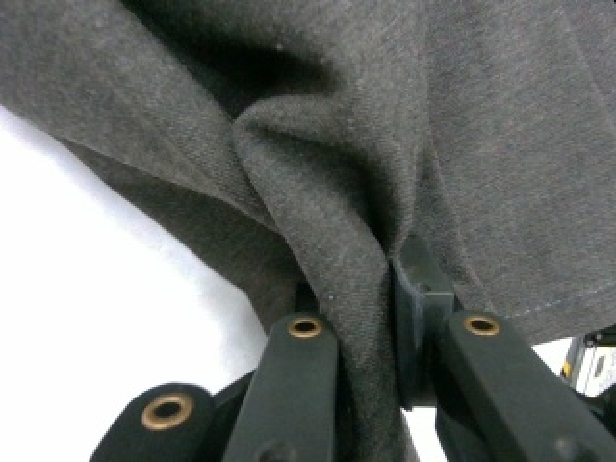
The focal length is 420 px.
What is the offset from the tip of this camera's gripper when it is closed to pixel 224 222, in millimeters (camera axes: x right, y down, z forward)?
(-37, -10, -10)

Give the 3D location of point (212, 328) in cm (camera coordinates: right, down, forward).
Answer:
(-2.7, 2.8, 12.3)

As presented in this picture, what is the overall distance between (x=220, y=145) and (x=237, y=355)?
0.198ft

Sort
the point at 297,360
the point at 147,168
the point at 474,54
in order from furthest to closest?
the point at 474,54 > the point at 147,168 > the point at 297,360

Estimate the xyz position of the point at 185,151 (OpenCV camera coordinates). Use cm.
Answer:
(-2.3, -1.5, 8.2)

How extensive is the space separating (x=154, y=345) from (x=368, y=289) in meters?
0.067

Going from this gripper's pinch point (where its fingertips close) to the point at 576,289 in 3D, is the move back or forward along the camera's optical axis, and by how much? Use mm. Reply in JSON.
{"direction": "forward", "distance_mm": 46}

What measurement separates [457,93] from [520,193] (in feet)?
0.152

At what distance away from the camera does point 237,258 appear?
10.7 centimetres

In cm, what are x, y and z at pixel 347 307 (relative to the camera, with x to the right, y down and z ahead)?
(0.7, 1.4, 7.7)

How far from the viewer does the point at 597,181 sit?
157 mm

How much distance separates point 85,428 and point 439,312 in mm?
90

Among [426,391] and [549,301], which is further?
[549,301]

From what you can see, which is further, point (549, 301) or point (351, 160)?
point (549, 301)

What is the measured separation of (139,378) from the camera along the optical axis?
0.113m

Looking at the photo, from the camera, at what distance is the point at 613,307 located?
15.8cm

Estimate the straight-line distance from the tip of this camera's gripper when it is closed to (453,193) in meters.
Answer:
0.059

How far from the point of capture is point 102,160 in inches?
4.02

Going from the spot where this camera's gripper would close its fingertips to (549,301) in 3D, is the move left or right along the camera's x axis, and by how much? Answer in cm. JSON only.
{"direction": "right", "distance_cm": 7.9}

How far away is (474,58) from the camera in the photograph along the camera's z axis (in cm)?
14.6

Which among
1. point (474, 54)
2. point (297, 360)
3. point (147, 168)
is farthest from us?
point (474, 54)

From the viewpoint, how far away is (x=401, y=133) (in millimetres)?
82

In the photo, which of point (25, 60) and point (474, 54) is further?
point (474, 54)

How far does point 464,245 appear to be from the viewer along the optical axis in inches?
5.98

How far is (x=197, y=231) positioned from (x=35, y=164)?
5.1cm

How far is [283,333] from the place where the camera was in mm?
74
